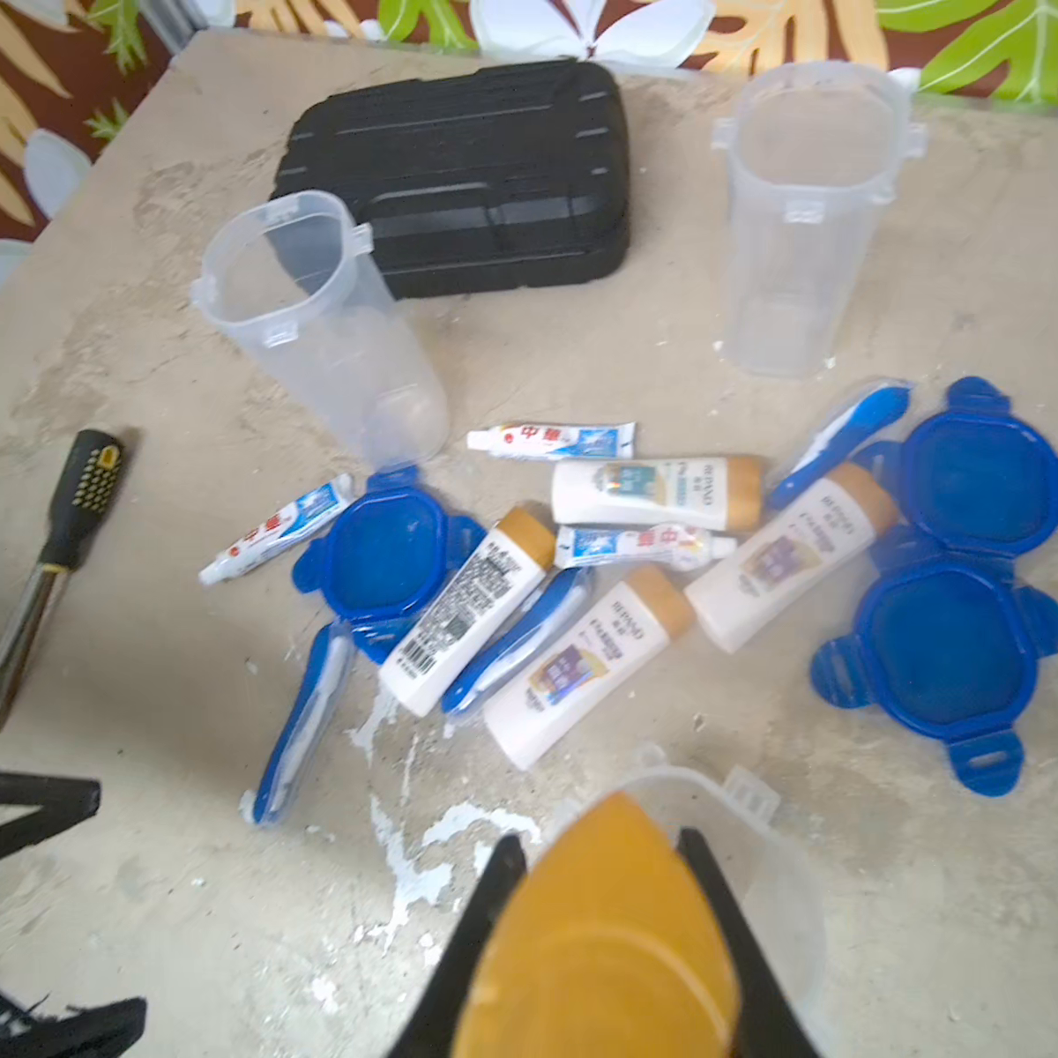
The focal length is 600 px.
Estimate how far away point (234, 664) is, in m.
0.37
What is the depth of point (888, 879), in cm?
28.0
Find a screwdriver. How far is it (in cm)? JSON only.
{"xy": [94, 465], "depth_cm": 40.9}
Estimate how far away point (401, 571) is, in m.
0.36
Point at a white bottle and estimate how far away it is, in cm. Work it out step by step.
Location: (835, 519)
Edges: (701, 623), (878, 486)
Apparent size = √((878 - 701)² + (623 - 486)²) = 224 px
Real size ≈ 12.0 cm
Distance from the camera = focal length · real size / apparent size = 600 · 12.0 / 224 = 32.1 cm
